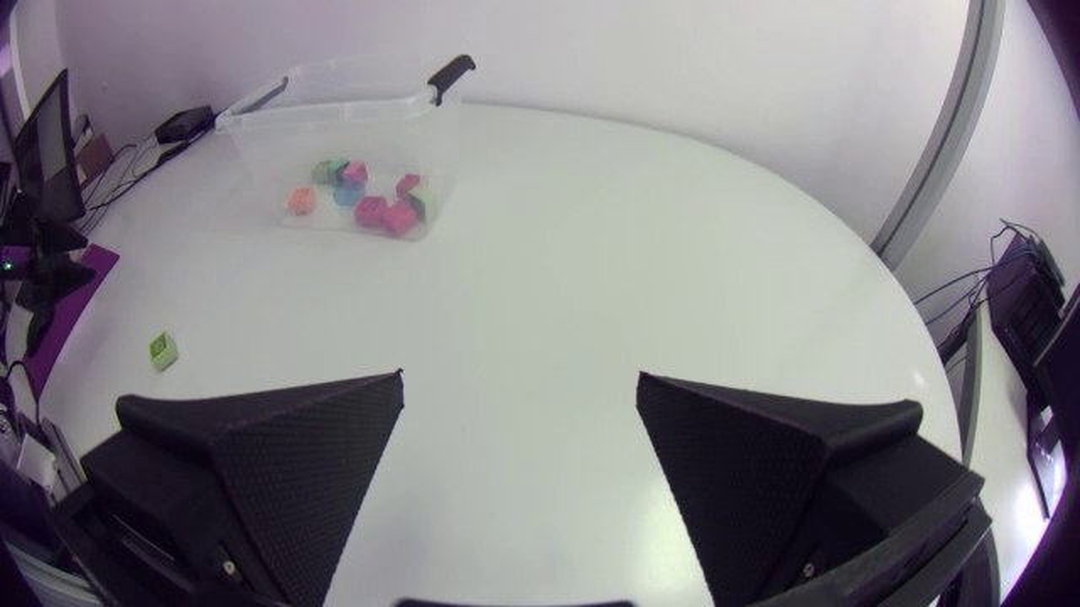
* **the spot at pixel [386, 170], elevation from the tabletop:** 3.9 inches.
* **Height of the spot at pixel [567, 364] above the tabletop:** 0.0 inches.
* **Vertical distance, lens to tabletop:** 11.5 inches.
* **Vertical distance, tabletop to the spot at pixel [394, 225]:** 0.8 inches.
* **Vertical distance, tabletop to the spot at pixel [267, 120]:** 6.8 inches.
